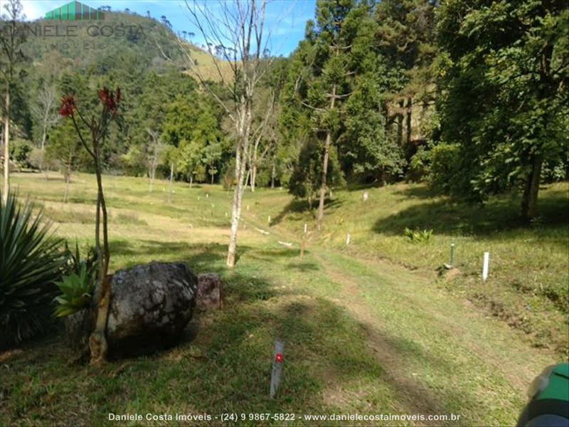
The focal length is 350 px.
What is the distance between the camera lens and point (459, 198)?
1552 cm

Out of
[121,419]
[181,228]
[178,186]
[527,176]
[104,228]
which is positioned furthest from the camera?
[178,186]

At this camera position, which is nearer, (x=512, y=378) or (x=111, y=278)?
(x=111, y=278)

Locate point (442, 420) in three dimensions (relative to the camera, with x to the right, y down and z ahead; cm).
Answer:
(186, 244, 417)

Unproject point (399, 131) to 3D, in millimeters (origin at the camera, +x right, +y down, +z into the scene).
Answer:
(11688, -8359, 36094)

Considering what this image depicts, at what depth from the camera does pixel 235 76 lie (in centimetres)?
978

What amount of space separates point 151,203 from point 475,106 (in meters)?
28.3

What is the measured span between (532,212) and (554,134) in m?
4.15

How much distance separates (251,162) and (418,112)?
2954 centimetres

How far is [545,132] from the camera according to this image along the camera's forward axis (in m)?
10.3

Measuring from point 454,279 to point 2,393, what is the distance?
36.5 feet

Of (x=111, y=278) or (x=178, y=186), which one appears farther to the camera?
(x=178, y=186)

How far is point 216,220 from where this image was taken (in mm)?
29125

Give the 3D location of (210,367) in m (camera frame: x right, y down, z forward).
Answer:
(-0.93, 1.95, 4.49)

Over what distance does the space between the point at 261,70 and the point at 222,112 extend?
2363 inches

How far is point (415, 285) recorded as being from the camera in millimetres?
11102

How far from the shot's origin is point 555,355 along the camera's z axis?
22.5 ft

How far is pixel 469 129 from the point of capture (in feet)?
47.7

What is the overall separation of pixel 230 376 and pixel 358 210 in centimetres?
2253

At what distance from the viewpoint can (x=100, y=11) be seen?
37469mm

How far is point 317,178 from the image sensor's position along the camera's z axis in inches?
1056

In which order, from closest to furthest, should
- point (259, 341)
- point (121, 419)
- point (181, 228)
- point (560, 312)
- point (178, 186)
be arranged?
point (121, 419) < point (259, 341) < point (560, 312) < point (181, 228) < point (178, 186)

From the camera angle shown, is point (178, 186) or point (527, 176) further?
point (178, 186)
